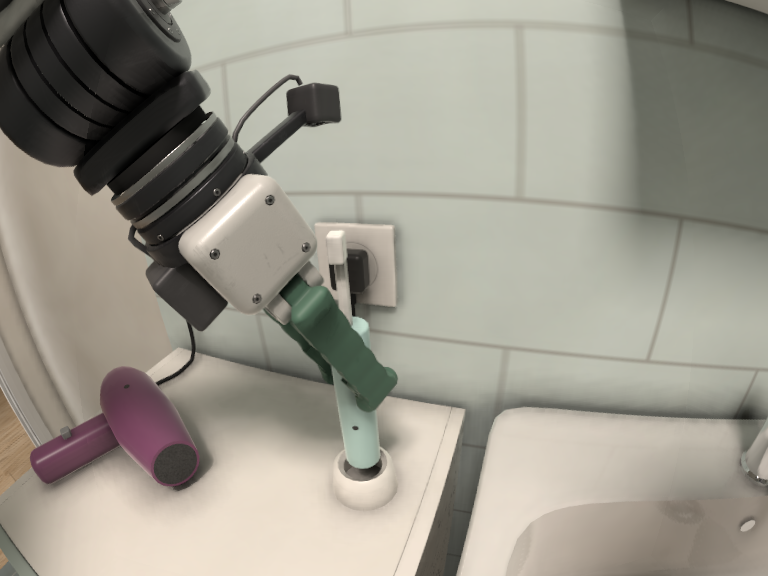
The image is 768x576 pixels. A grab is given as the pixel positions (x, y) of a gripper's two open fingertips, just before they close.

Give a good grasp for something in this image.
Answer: [[107, 436], [176, 399]]

